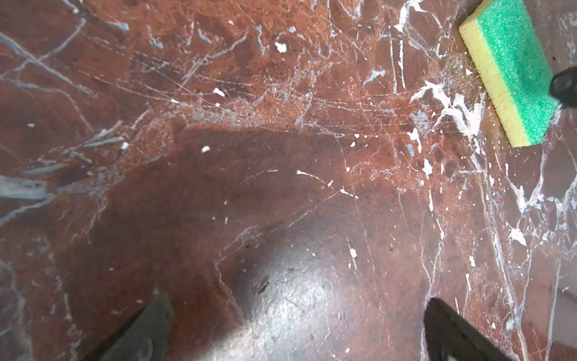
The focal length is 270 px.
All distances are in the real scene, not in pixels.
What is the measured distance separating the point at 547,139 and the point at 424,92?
0.643 ft

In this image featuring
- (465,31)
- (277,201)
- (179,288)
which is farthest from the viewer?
(465,31)

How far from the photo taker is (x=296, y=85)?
0.142 meters

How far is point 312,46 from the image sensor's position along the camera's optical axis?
0.480 ft

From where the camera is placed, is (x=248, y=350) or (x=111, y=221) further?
(x=248, y=350)

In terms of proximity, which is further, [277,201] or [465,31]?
[465,31]

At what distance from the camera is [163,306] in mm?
98

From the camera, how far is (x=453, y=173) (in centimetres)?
20.0

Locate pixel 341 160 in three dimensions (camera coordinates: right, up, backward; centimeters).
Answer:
(3.1, 1.2, -15.4)

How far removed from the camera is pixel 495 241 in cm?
22.3

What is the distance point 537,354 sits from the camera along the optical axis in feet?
0.806

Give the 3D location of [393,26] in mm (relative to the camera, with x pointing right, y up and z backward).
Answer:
(72, 99, -175)

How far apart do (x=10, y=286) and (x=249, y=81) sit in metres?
0.114

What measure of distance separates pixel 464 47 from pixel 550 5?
0.202m

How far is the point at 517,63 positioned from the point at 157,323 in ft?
0.975

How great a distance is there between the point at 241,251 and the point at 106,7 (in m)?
0.111

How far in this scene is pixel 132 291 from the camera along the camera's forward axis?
0.355 feet

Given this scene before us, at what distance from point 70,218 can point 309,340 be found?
0.118 m

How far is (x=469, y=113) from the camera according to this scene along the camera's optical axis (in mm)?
212

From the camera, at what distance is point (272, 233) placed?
134 millimetres

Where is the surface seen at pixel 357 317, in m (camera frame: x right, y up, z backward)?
(0.039, -0.072, -0.156)

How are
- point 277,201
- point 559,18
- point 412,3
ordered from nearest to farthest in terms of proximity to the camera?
point 277,201 < point 412,3 < point 559,18
